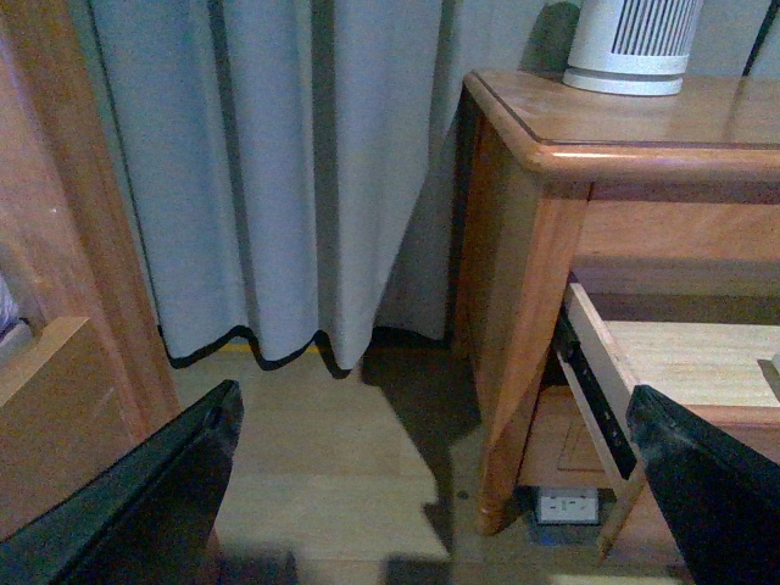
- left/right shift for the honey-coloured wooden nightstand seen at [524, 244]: 10.5 centimetres to the right.
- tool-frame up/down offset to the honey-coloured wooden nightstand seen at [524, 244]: 9.5 centimetres down.
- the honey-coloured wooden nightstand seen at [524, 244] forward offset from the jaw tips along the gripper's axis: 30.1 centimetres.
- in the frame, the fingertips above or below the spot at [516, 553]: Above.
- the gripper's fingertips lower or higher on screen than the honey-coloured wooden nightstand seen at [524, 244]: Lower.
